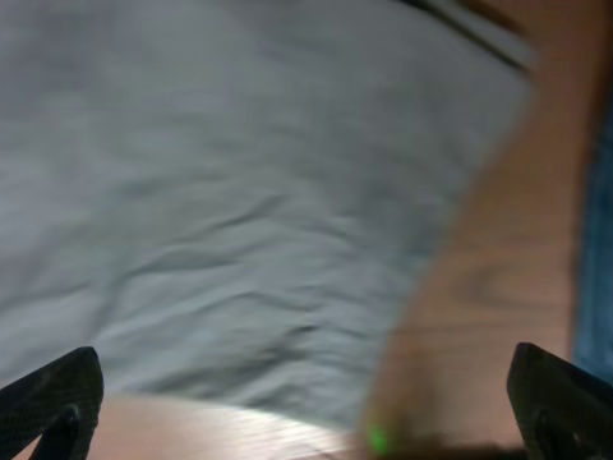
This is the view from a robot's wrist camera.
straight-line distance pixel (437, 417) to pixel (473, 252) (cm)	15.8
further back: pixel (437, 417) or pixel (308, 69)	pixel (437, 417)
range to pixel (175, 419) (cm)	32.9
pixel (585, 268) depth (from camera) (cm)	31.3
